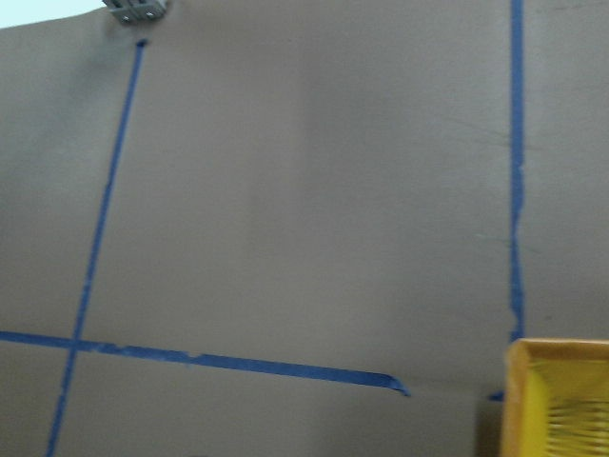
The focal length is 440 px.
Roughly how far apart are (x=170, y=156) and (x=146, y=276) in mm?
128

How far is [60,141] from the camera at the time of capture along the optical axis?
1.693 feet

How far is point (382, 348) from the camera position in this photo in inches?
13.88

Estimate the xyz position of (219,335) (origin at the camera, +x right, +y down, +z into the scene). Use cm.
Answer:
(-7.7, 9.7, 39.4)

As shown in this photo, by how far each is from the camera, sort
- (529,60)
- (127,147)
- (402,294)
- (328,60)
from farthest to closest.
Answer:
(127,147)
(328,60)
(529,60)
(402,294)

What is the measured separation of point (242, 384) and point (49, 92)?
1.427 ft

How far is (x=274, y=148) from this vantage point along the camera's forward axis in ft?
1.415

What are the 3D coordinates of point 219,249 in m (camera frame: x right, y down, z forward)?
(-0.082, 0.022, 0.418)

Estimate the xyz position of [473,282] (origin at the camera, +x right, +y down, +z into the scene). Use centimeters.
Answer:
(13.2, 4.4, 34.7)

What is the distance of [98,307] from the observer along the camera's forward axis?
43.8 centimetres

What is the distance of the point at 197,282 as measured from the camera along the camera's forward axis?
0.415 meters

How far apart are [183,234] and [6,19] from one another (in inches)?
17.93

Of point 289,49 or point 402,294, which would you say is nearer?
point 402,294

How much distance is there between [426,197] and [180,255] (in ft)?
0.779

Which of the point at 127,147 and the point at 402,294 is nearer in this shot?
the point at 402,294

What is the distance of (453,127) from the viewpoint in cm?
38.6

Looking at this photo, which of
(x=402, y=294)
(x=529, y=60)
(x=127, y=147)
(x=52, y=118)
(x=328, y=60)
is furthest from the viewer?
(x=52, y=118)

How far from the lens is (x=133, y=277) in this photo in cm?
43.6

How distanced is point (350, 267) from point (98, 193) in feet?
0.954

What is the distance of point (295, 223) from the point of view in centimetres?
40.4

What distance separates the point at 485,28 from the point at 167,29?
35.0cm

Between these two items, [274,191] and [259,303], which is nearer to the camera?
[259,303]

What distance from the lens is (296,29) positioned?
0.463 metres
